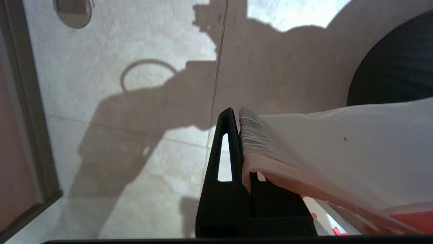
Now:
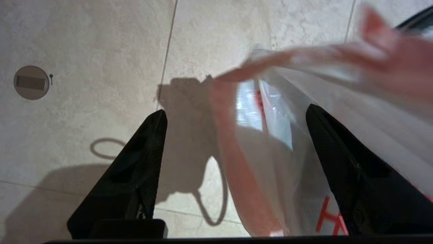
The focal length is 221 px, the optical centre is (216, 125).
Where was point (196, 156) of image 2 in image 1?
[273, 93]
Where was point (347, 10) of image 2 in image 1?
out of view
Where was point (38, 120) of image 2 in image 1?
[89, 53]
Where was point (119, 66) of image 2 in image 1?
out of view
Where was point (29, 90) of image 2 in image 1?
[72, 16]
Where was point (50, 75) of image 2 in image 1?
out of view
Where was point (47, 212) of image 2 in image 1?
[116, 149]
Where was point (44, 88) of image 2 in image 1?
[87, 12]
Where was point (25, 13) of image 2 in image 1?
out of view
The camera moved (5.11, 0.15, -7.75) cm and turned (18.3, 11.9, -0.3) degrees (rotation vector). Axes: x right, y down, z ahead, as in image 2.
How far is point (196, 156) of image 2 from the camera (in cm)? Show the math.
Same point in image 1: (273, 93)
Lens distortion: small
Corrected for the turn = (273, 93) rotated by (-18.3, -11.9, 0.3) degrees = (226, 165)
Shift in x = 226 - 196 = 30 px
Pixels from centre = 226 - 216 = 10 px
Depth = (focal length · move right - pixels from centre · move ahead) / shift = (221 · 5.11 - 10 · (-7.75)) / 30 = (1129.31 - (-77.5)) / 30 = 1206.81 / 30 = 40.2 cm
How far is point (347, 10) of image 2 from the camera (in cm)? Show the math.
Same point in image 1: out of view, so can't triangulate
Depth by eye ≈ 38.6 cm
